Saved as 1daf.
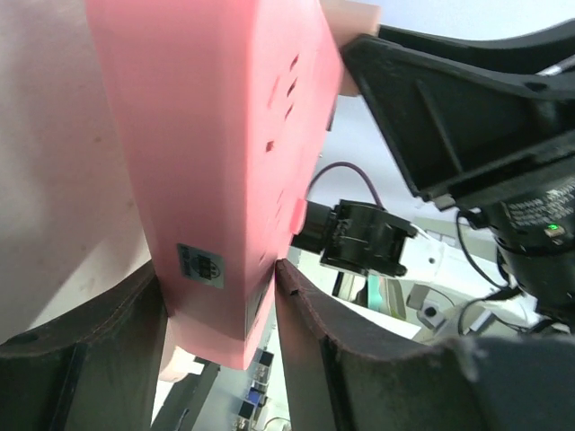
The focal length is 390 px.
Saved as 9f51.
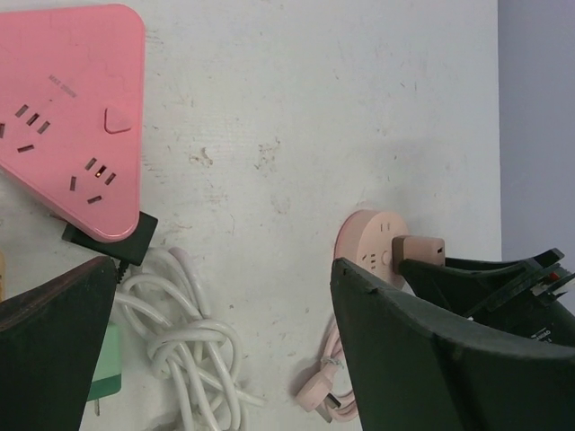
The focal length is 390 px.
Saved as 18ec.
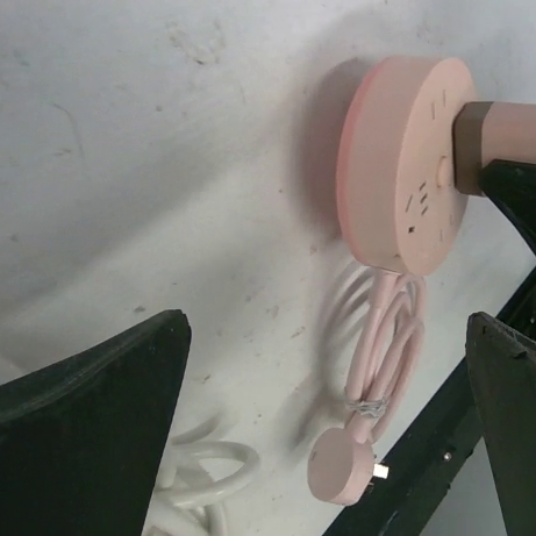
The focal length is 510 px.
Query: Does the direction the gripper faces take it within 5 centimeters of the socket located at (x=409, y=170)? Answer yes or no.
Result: Yes
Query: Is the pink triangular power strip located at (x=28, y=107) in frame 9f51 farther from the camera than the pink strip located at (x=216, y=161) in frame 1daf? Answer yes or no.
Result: Yes
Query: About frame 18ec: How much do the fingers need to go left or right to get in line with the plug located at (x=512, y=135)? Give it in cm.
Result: 7.8 centimeters to the right
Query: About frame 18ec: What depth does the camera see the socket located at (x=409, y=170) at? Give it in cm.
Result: Around 20.2 centimeters
